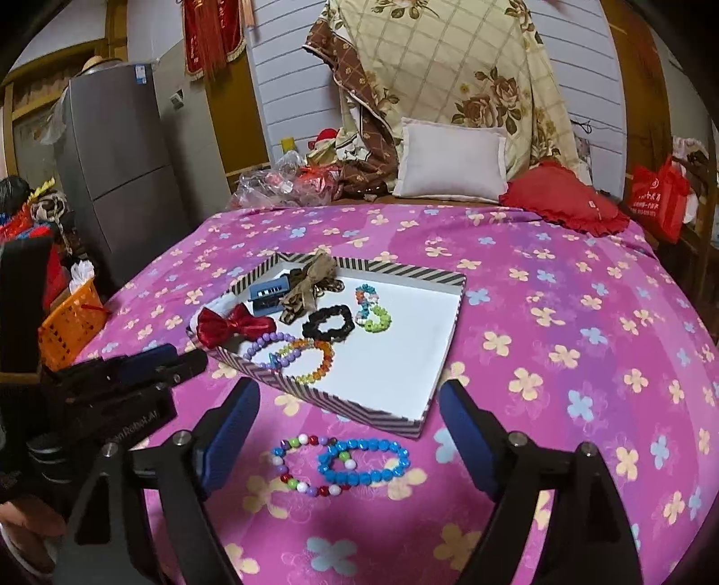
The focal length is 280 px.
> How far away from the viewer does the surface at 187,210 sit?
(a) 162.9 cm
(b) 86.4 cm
a
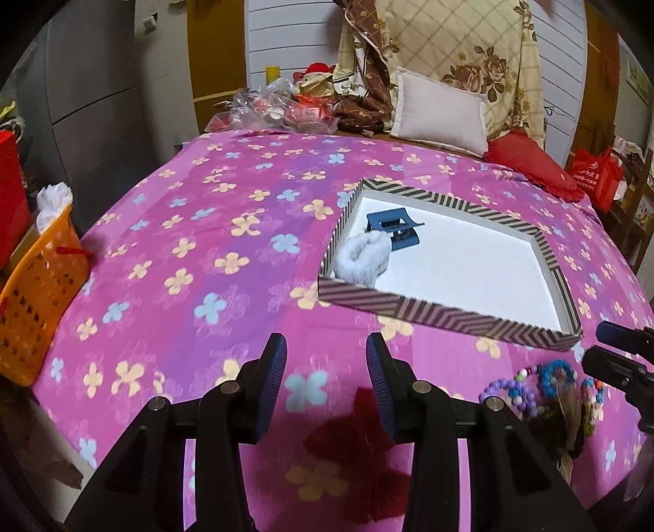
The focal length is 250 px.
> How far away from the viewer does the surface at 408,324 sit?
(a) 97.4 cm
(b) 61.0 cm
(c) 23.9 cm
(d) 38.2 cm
c
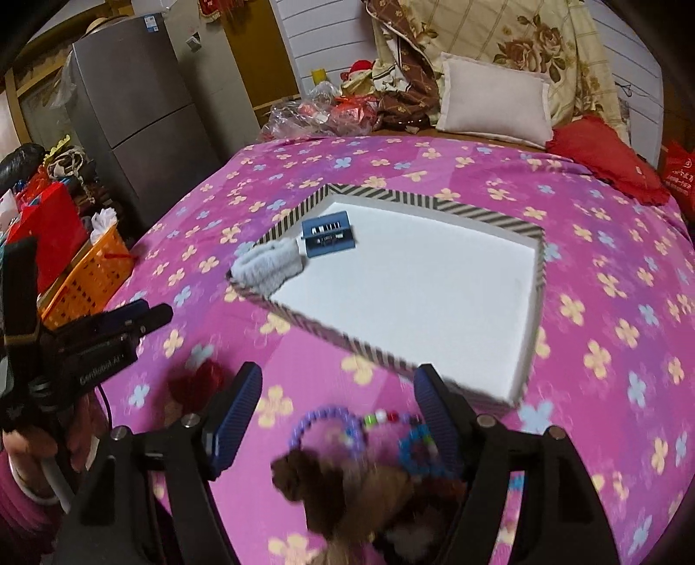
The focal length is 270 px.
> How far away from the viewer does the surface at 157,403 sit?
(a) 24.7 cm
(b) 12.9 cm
a
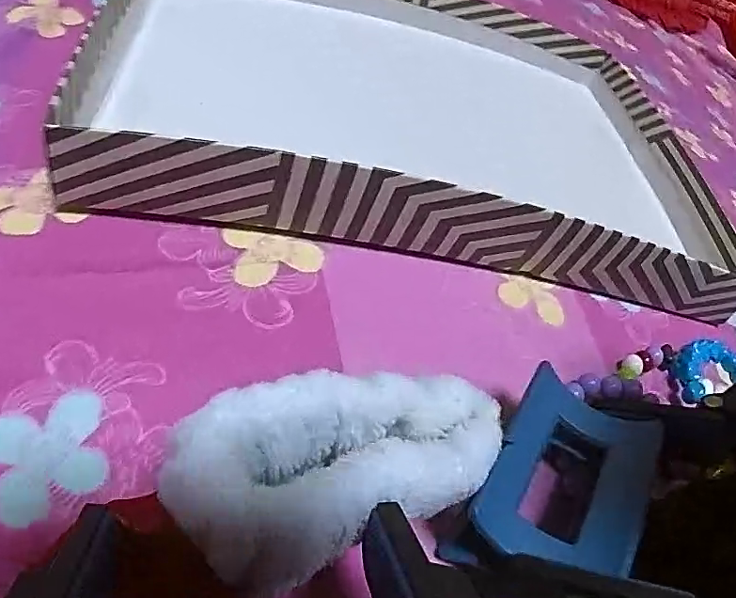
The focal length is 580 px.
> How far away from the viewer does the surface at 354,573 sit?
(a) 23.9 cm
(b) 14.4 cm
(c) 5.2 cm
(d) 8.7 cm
b
